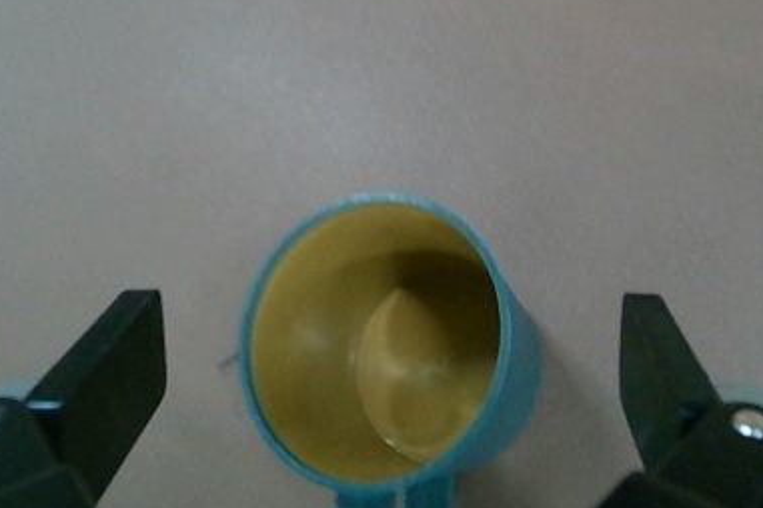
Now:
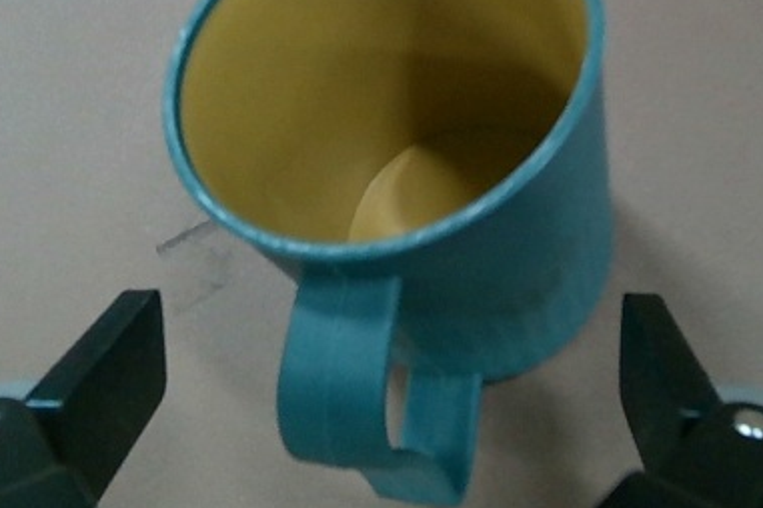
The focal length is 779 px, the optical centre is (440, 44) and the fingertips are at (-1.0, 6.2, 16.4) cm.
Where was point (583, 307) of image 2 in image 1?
[527, 407]
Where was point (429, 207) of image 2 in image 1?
[412, 340]
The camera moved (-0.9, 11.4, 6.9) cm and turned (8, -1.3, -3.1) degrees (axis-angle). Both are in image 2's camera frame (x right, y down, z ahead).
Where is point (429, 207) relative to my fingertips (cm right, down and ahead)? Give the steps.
Same point in image 1: (412, 340)
Lens distortion: small
Corrected for the turn = (412, 340) rotated by (-8, 1.3, 3.1) degrees = (408, 470)
Shift in y = 470 - 207 = 263 px
Pixels from centre = 470 - 44 = 426 px
Depth = (focal length * move down - pixels from centre * move ahead) / shift = (779 * 11.4 - 426 * 6.9) / 263 = (8880.6 - 2939.4) / 263 = 5941.2 / 263 = 22.6 cm
Right of the camera = (x - centre x) * depth / focal length = (429 - 440) * 22.6 / 779 = -0.3 cm
Down from the camera = (y - centre y) * depth / focal length = (207 - 44) * 22.6 / 779 = 4.7 cm
Offset = (right, down, depth) - fingertips = (-0.3, 4.7, 22.6) - (-1.0, 6.2, 16.4) = (0.7, -1.5, 6.2) cm
Between the fingers? no
